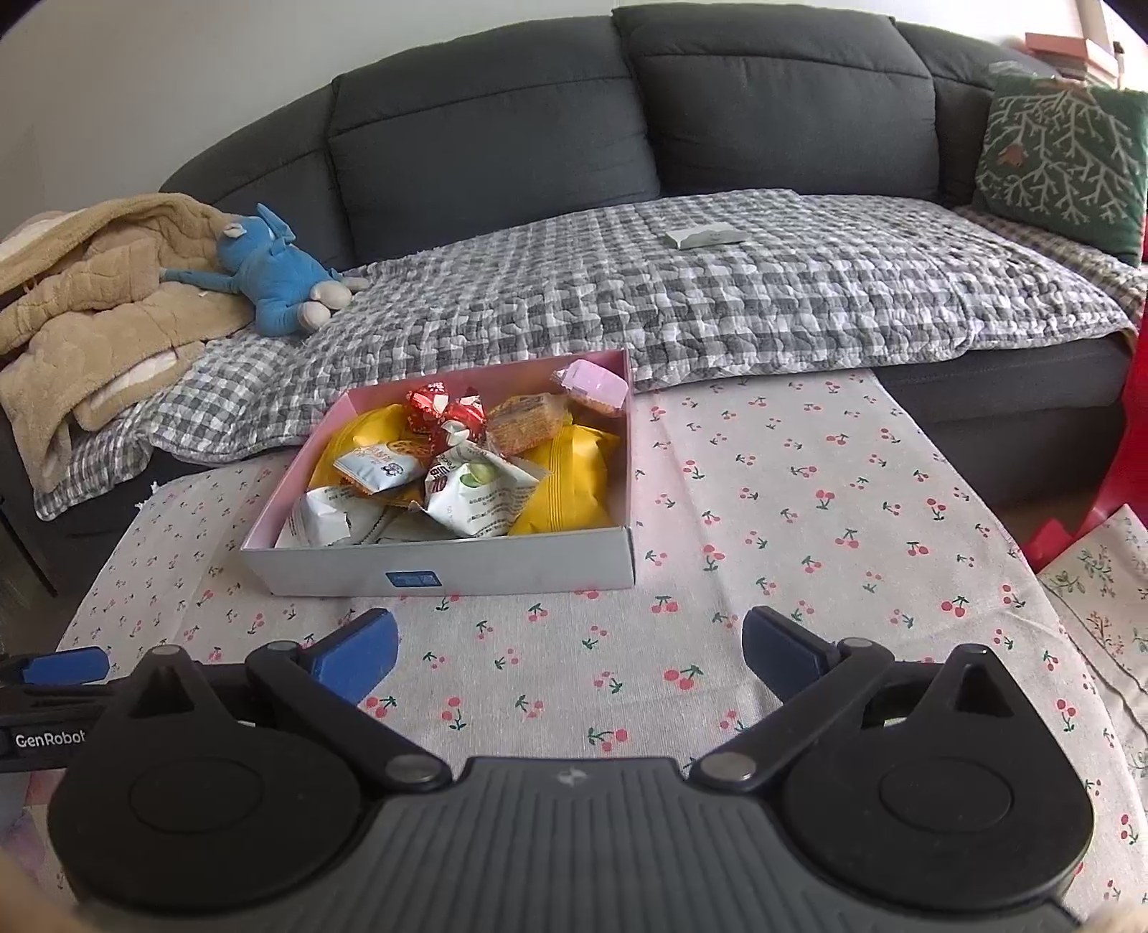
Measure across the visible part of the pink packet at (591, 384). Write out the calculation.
Real size ≈ 4.5 cm
Opposite edges: (561, 369), (625, 401)
Size in pixels = sqrt((625 - 561)^2 + (401 - 369)^2) = 72 px
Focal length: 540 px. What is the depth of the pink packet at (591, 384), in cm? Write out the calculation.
Distance from the camera = focal length * real size / size in pixels = 540 * 4.5 / 72 = 33.8 cm
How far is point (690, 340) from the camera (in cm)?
41.4
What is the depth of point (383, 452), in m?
0.327
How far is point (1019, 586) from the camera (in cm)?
21.5
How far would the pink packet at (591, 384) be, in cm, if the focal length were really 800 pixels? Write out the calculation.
Distance from the camera = focal length * real size / size in pixels = 800 * 4.5 / 72 = 50.0 cm
